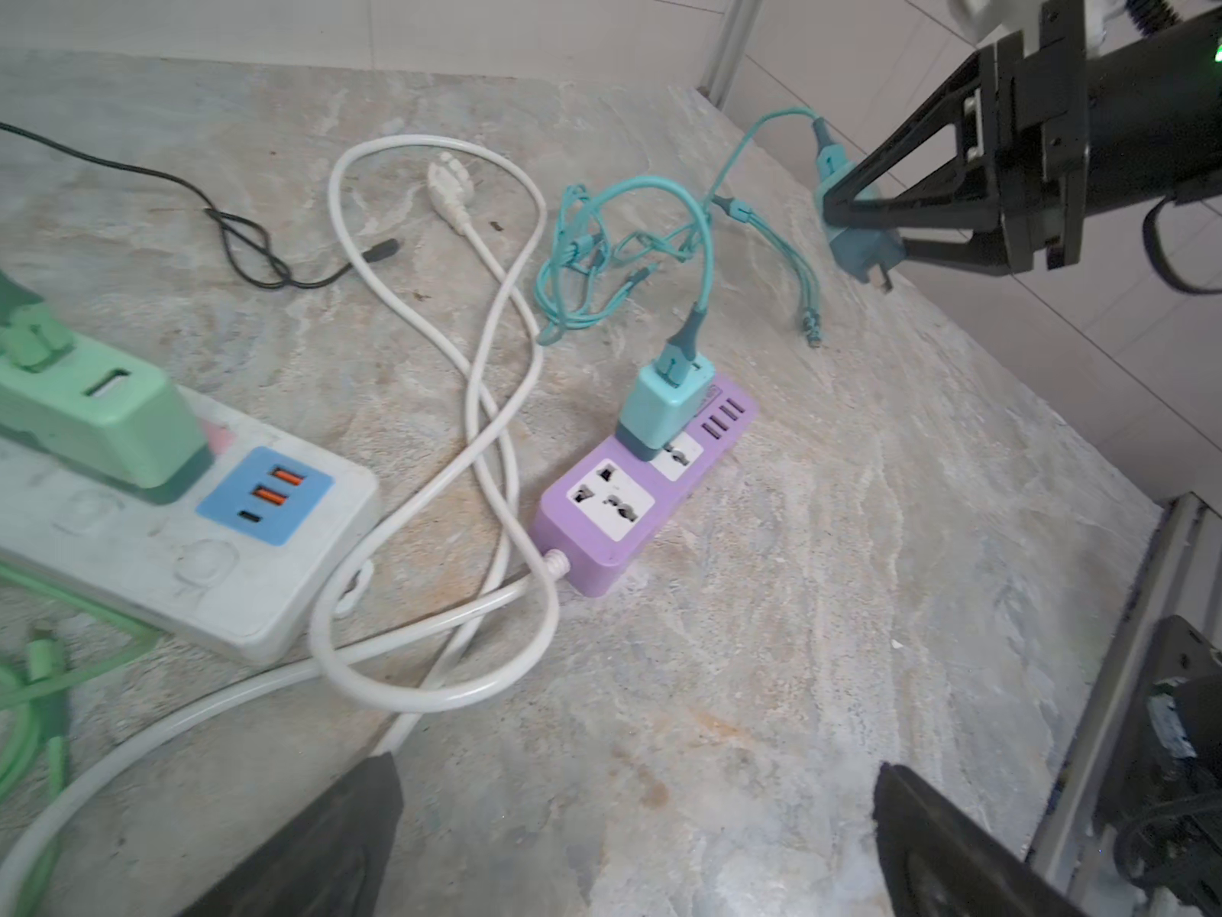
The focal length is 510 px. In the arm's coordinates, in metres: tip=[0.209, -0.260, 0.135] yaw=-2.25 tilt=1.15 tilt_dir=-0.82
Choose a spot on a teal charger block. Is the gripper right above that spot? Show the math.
Teal charger block: pixel (662, 406)
Spot straight below the gripper: (525, 853)
Gap right in the picture ~ 0.033 m
Gap up in the picture ~ 0.159 m
Picture right, in the arm's axes = (cos(yaw), sin(yaw)) = (cos(-2.25), sin(-2.25)) = (-0.628, -0.778)
Picture up, in the arm's axes = (-sin(yaw), cos(yaw)) = (0.778, -0.628)
Move = gap right * picture right + gap up * picture up = 0.033 * (-0.628, -0.778) + 0.159 * (0.778, -0.628) = (0.103, -0.126) m
Goal = tip + move = (0.209, -0.260) + (0.103, -0.126) = (0.312, -0.386) m
Length of the move = sqrt(0.103**2 + (-0.126)**2) = 0.163 m
Lined up (within 0.02 m)? 0.163 >= 0.02, so no
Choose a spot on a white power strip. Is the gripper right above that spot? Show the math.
White power strip: pixel (209, 578)
Spot straight below the gripper: (525, 853)
Gap right in the picture ~ -0.123 m
Gap up in the picture ~ 0.070 m
Picture right, in the arm's axes = (cos(yaw), sin(yaw)) = (cos(-2.25), sin(-2.25)) = (-0.628, -0.778)
Picture up, in the arm's axes = (-sin(yaw), cos(yaw)) = (0.778, -0.628)
Move = gap right * picture right + gap up * picture up = -0.123 * (-0.628, -0.778) + 0.070 * (0.778, -0.628) = (0.132, 0.052) m
Goal = tip + move = (0.209, -0.260) + (0.132, 0.052) = (0.341, -0.208) m
Length of the move = sqrt(0.132**2 + 0.052**2) = 0.142 m
Lined up (within 0.02 m)? 0.142 >= 0.02, so no
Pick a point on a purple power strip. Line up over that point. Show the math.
Purple power strip: pixel (565, 529)
Spot straight below the gripper: (525, 853)
Gap right in the picture ~ -0.001 m
Gap up in the picture ~ 0.113 m
Picture right, in the arm's axes = (cos(yaw), sin(yaw)) = (cos(-2.25), sin(-2.25)) = (-0.628, -0.778)
Picture up, in the arm's axes = (-sin(yaw), cos(yaw)) = (0.778, -0.628)
Move = gap right * picture right + gap up * picture up = -0.001 * (-0.628, -0.778) + 0.113 * (0.778, -0.628) = (0.089, -0.070) m
Goal = tip + move = (0.209, -0.260) + (0.089, -0.070) = (0.298, -0.330) m
Length of the move = sqrt(0.089**2 + (-0.070)**2) = 0.113 m
Lined up before moving (within 0.02 m)? 0.113 >= 0.02, so no
